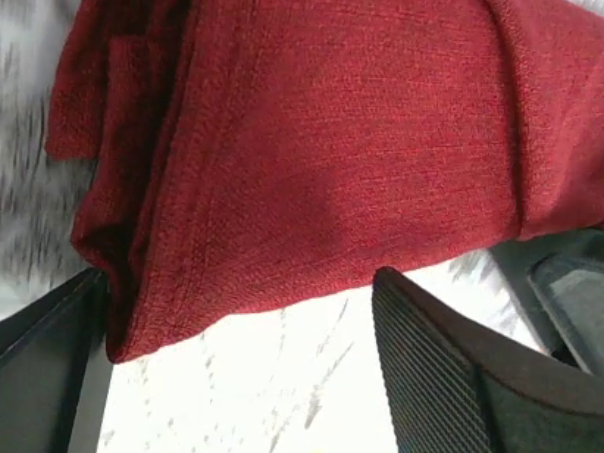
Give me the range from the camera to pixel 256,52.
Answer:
11.2 cm
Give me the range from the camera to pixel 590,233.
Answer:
27.5 cm
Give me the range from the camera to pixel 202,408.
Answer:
20.7 cm
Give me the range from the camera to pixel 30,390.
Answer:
9.1 cm
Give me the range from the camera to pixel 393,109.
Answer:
14.4 cm
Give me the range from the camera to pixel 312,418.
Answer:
26.5 cm
